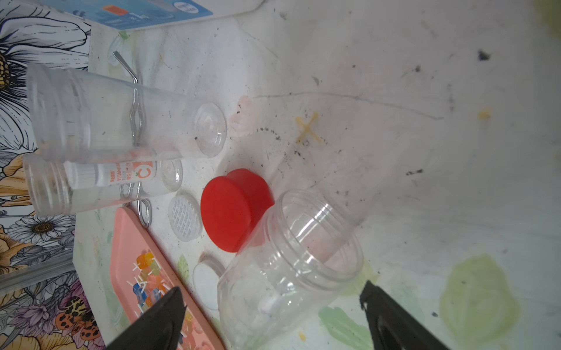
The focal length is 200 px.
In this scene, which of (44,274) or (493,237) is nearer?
(493,237)

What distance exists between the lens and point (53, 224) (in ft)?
1.904

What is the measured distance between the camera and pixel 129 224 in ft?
1.164

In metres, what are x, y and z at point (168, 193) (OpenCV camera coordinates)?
(-0.142, 0.013, 0.262)

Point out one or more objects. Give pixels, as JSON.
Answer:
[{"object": "empty jar", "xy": [291, 242]}]

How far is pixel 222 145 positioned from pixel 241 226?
85 millimetres

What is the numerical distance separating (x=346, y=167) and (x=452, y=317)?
103 millimetres

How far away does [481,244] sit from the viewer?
0.105 m

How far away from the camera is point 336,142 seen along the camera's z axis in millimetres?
140

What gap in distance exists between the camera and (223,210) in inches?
6.72

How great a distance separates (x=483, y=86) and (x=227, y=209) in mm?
173

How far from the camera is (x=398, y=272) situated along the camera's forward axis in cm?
12.9

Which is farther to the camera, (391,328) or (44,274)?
(44,274)

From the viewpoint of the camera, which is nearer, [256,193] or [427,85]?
[427,85]

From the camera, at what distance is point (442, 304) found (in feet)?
0.388

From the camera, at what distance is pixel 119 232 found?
1.247 ft

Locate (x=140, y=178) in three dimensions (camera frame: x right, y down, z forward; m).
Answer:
(-0.146, -0.004, 0.212)

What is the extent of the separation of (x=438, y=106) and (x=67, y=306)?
1.022 m
